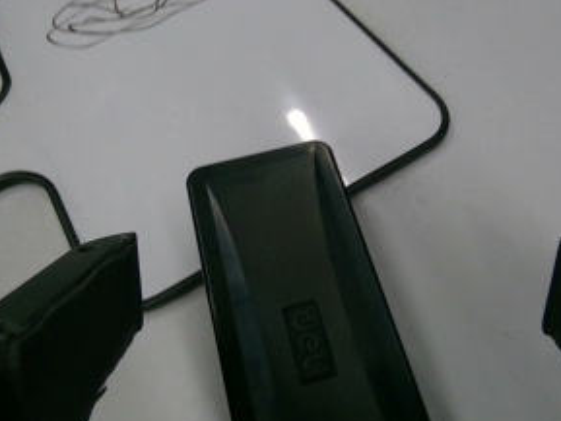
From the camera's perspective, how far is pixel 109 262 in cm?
7.7

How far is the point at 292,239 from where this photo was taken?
126mm

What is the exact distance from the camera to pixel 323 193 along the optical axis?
0.132 metres

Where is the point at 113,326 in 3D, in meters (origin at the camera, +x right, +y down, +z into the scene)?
(-0.031, 0.021, 0.079)

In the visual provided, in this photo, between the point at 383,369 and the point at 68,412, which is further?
the point at 383,369

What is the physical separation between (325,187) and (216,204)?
0.034m

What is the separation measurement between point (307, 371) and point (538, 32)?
202 millimetres

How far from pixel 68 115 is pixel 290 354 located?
0.150 metres

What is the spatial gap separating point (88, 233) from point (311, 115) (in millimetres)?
102

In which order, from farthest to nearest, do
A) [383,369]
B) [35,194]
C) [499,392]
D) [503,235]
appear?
[35,194] > [503,235] > [499,392] > [383,369]

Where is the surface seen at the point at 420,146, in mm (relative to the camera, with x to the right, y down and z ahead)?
(58, -27, 173)

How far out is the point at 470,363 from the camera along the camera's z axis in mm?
135

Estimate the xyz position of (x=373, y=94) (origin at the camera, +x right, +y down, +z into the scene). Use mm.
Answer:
(42, -52, 186)

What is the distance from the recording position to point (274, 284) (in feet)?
0.395

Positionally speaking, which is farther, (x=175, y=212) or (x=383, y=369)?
(x=175, y=212)

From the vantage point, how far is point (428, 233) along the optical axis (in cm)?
15.8

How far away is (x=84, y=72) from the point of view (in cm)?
20.5

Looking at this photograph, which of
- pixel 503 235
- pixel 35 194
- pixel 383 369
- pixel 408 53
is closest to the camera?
pixel 383 369

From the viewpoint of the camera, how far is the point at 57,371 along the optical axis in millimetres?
64

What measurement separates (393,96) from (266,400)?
0.137 metres

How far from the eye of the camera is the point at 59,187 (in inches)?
6.89

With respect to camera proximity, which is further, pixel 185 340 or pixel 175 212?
pixel 175 212

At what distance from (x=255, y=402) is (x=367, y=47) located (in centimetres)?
16.4
